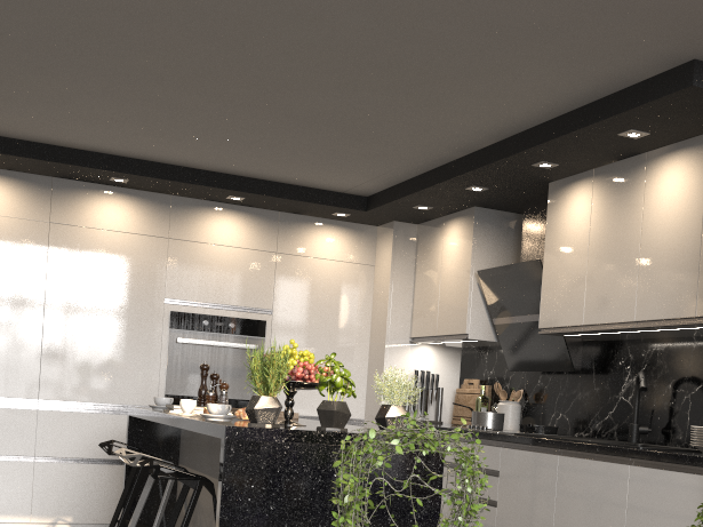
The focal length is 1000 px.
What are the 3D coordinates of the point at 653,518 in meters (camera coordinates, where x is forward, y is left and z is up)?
(4.04, -1.27, -1.06)

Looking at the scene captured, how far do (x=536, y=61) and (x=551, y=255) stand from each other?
164cm

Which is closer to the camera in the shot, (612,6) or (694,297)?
(612,6)

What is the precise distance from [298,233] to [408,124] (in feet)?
7.40

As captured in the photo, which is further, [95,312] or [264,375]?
[95,312]

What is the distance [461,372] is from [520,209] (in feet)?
4.60

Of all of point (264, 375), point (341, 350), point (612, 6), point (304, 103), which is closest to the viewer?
point (612, 6)

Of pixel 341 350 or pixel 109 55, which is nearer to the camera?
pixel 109 55

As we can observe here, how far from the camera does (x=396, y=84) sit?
14.7 feet

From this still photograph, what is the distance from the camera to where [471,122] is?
4.94 m

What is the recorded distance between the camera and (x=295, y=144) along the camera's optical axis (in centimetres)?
567

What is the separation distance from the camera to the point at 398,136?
17.4ft

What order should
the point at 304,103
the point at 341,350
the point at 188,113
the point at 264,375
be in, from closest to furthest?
the point at 264,375, the point at 304,103, the point at 188,113, the point at 341,350

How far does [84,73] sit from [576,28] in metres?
2.27

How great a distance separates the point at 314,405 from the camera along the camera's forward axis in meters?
7.08

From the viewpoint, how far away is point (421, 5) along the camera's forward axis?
11.8ft

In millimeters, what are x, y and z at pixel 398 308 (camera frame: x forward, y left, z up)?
(7063, -330, -313)

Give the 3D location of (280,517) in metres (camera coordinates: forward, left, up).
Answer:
(3.69, 0.27, -0.95)

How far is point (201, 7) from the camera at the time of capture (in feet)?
12.6

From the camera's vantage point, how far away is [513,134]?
507 centimetres

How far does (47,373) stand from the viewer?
21.2ft

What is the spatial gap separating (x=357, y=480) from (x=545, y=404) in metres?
4.21

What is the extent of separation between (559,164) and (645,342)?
1043 millimetres
